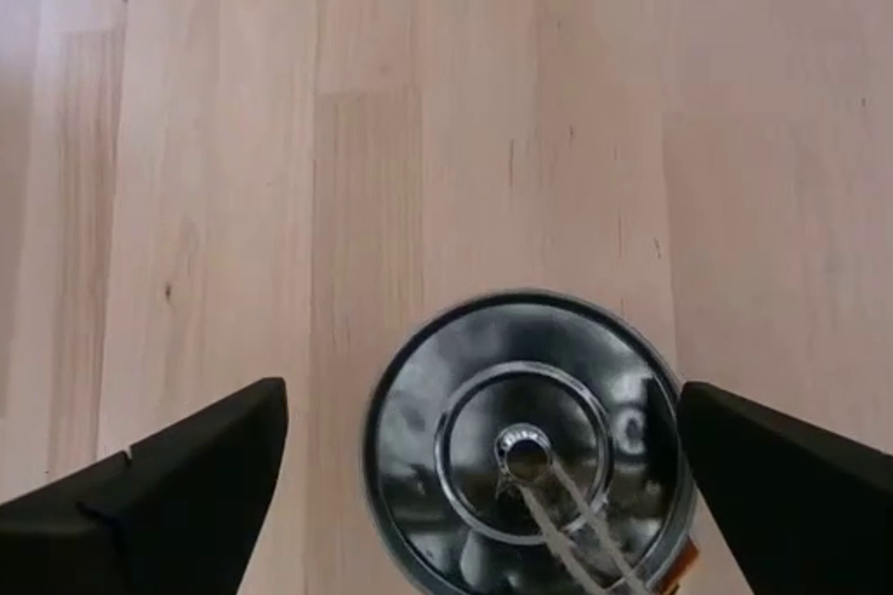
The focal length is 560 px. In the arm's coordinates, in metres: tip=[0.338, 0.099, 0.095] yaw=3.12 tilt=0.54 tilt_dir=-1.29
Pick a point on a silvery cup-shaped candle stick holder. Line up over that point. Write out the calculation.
Silvery cup-shaped candle stick holder: at (530, 456)
Spot straight below the gripper: (496, 405)
Error right in the picture ≈ 0.007 m
Error up in the picture ≈ -0.012 m
Picture right, in the arm's axes = (cos(yaw), sin(yaw)) = (cos(3.12), sin(3.12)) = (-1.000, 0.022)
Picture up, in the arm's axes = (-sin(yaw), cos(yaw)) = (-0.022, -1.000)
Move = error right × picture right + error up × picture up = 0.007 × (-1.000, 0.022) + (-0.012) × (-0.022, -1.000) = (-0.007, 0.012) m
New position = tip + move = (0.338, 0.099) + (-0.007, 0.012) = (0.331, 0.111) m
Distance to move = √((-0.007)² + 0.012²) = 0.014 m
Already lined up (within 0.02 m)? 0.014 < 0.02, so yes
